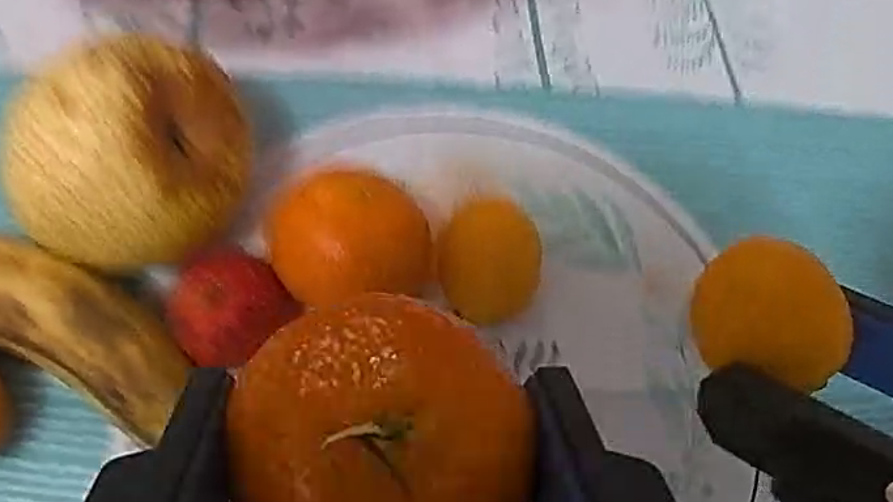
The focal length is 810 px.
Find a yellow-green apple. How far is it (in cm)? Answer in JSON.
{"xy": [124, 164], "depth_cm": 19.1}
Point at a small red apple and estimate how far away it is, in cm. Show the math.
Position in the image: (229, 306)
Edge pixels: (179, 343), (271, 267)
Size in the image = √((271 − 179)² + (343 − 267)²) = 119 px
Real size ≈ 3.2 cm
Depth = focal length × real size ÷ size in the image = 810 × 3.2 ÷ 119 = 21.8 cm
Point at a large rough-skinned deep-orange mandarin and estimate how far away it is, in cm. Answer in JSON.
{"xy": [379, 450], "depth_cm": 9.4}
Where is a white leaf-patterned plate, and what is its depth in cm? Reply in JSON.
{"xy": [615, 222], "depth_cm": 26.1}
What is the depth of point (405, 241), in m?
0.219
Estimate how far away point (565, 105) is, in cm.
28.3
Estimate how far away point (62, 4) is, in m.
0.291
